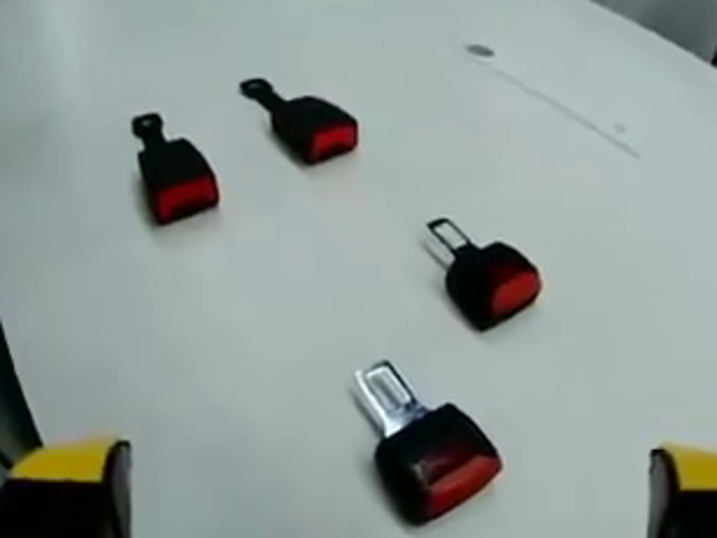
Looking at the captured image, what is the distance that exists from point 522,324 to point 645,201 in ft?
0.738

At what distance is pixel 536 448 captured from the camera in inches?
9.88

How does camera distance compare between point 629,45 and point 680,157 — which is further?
point 629,45

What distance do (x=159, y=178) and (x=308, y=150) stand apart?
0.122 m

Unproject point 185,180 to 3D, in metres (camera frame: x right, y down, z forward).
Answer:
(-0.120, -0.060, 0.321)

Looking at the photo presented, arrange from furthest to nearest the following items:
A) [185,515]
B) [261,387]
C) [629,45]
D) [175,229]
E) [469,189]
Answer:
[629,45], [469,189], [175,229], [261,387], [185,515]

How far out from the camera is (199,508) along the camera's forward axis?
0.212 metres

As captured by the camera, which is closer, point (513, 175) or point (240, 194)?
point (240, 194)

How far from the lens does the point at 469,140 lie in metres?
0.443

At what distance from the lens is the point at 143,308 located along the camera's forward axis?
286mm

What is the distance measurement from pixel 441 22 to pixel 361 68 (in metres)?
0.233

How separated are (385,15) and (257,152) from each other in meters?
0.396

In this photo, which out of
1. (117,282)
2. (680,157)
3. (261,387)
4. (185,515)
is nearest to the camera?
(185,515)

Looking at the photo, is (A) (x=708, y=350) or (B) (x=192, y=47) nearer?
(A) (x=708, y=350)

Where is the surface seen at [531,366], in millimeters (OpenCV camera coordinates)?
(106, 61, 287)

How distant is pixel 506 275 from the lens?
292 millimetres

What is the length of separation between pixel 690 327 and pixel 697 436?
0.313 ft

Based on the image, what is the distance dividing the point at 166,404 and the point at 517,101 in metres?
0.468

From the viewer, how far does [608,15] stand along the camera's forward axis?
0.867 meters

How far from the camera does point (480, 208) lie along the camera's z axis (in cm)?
37.9

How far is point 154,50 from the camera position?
523mm

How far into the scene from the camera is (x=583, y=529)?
8.62 inches

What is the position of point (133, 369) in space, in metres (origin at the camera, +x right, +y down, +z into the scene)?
(-0.128, 0.059, 0.257)
